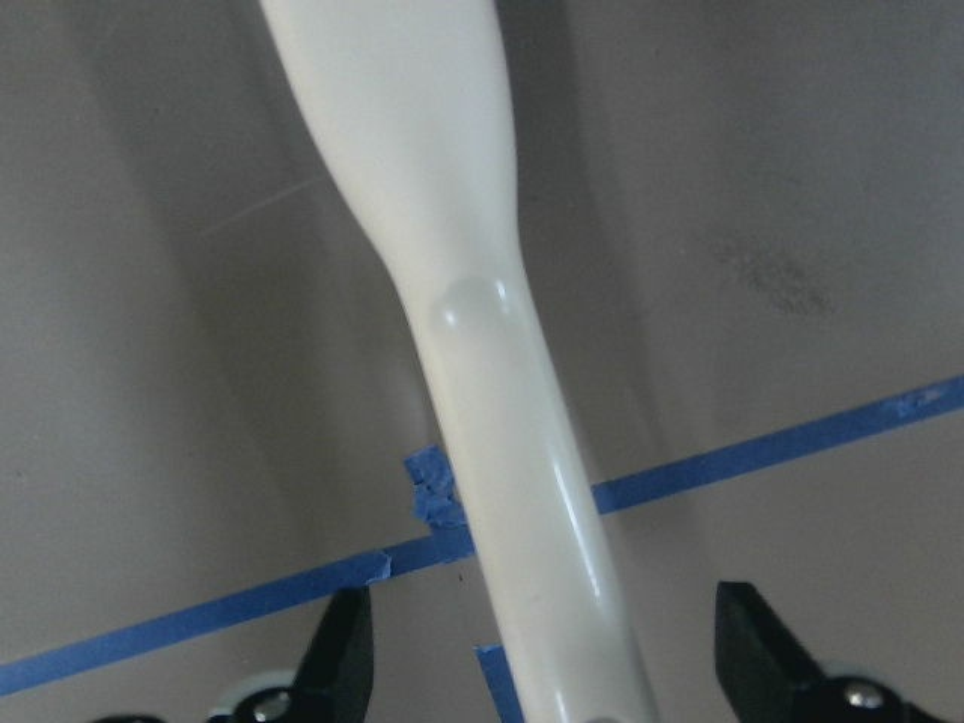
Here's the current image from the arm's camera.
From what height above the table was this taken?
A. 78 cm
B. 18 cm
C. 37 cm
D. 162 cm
B. 18 cm
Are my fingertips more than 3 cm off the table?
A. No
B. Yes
B. Yes
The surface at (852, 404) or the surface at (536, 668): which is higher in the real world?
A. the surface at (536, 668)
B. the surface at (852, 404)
A. the surface at (536, 668)
